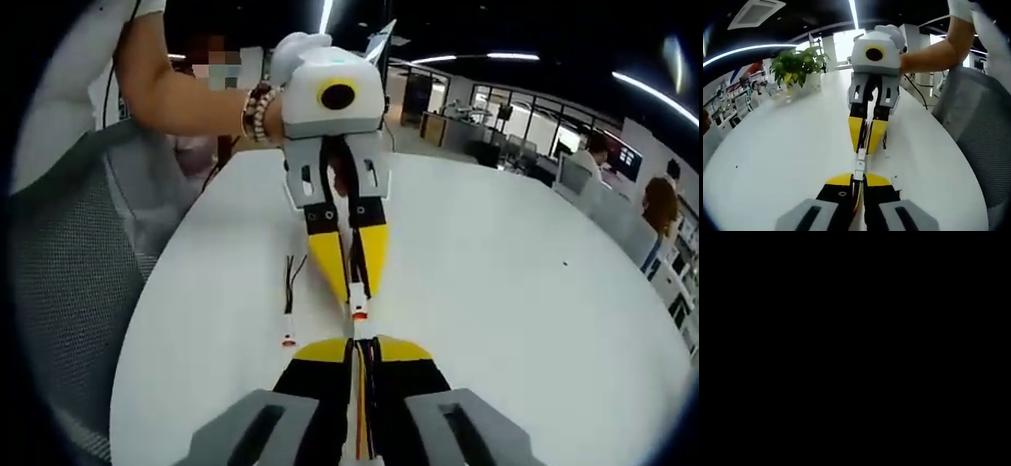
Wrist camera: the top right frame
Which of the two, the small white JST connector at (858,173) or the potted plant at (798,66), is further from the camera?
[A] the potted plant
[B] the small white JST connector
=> A
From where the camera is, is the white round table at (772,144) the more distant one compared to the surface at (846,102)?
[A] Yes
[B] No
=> B
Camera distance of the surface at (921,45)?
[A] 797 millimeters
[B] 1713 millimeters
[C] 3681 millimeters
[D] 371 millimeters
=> C
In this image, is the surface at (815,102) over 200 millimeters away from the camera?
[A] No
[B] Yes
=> B
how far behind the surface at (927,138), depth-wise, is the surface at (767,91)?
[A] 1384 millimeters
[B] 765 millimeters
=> B
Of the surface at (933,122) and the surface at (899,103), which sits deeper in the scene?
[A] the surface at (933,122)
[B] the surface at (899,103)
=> B
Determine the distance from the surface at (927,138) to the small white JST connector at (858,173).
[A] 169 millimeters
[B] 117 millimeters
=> A
